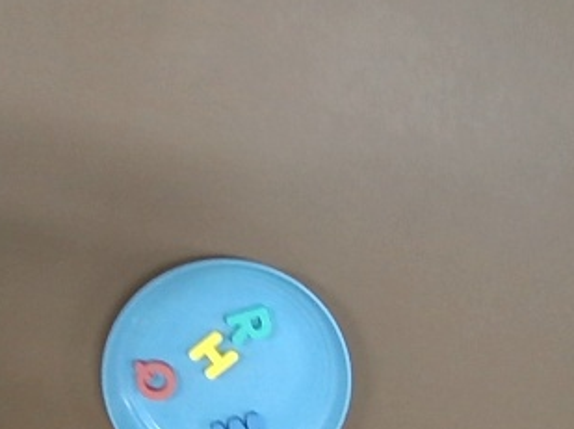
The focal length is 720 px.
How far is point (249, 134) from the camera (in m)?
0.561
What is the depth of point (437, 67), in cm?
54.7
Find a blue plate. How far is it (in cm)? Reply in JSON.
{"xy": [225, 370], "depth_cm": 58.4}
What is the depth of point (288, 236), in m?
0.571
